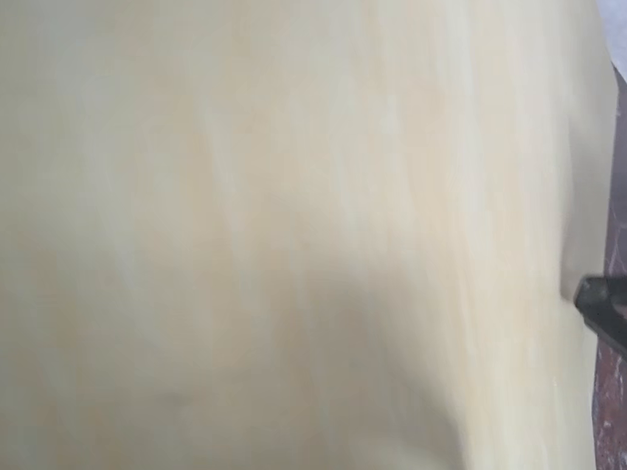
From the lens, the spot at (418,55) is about 9.5 centimeters away.
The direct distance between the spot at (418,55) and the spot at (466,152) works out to 2.9 centimeters.
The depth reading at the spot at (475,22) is 11.8 centimeters.
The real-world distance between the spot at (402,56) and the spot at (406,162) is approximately 2.0 centimeters.
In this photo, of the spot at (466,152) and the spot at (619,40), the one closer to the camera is the spot at (466,152).
